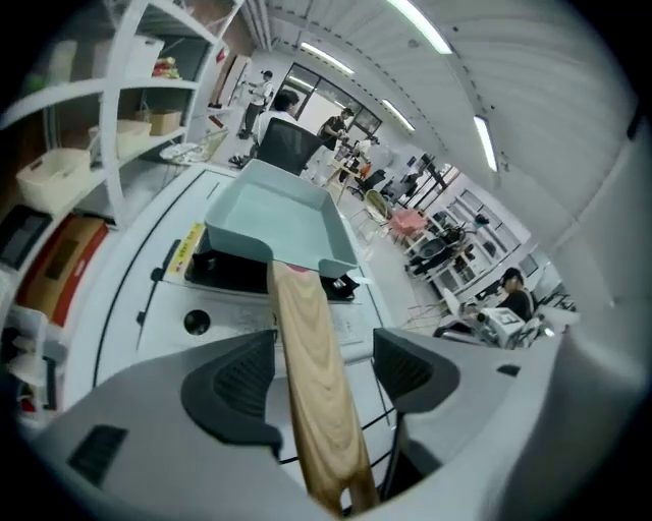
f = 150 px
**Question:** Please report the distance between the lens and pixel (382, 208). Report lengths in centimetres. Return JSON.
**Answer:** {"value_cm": 260.7}

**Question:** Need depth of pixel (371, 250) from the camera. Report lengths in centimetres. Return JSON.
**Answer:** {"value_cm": 260.4}

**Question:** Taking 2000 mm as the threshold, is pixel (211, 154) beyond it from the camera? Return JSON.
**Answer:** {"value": false}

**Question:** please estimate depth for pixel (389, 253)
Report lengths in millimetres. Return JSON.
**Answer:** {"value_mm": 2981}

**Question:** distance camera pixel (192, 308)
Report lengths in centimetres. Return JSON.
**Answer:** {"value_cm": 10.3}

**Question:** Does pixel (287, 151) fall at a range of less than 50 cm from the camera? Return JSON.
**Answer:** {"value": false}

